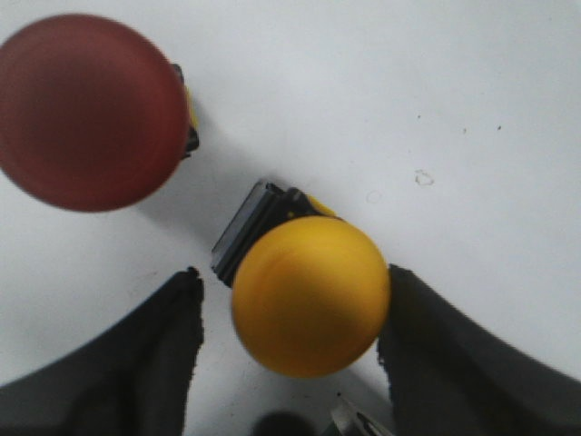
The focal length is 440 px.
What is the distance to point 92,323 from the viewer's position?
0.165 metres

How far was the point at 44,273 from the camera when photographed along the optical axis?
159 millimetres

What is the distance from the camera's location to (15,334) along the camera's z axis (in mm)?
159

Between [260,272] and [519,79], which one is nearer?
[260,272]

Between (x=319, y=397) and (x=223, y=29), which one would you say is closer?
(x=223, y=29)

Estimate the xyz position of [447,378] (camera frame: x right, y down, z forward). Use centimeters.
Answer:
(2.9, 3.4, 8.3)

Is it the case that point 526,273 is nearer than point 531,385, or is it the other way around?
point 531,385

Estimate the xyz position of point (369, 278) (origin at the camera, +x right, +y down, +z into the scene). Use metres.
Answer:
(0.019, 0.019, 0.107)

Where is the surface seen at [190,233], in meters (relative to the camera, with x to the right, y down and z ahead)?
(-0.038, 0.014, 0.169)

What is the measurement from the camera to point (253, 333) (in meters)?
0.102

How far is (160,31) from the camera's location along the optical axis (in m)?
0.157

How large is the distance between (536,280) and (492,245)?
0.030m

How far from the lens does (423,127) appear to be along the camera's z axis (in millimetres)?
185

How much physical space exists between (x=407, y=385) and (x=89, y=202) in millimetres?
79

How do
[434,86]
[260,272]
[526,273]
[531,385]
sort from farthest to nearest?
1. [526,273]
2. [434,86]
3. [260,272]
4. [531,385]

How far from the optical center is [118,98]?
0.088m

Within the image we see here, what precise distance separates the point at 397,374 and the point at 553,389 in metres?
0.044

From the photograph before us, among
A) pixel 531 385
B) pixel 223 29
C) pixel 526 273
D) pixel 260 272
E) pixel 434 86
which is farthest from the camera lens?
pixel 526 273

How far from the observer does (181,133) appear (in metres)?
0.093

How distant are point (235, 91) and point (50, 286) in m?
0.096

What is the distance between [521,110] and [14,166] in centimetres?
19.0

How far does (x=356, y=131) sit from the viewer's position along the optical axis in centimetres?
17.8
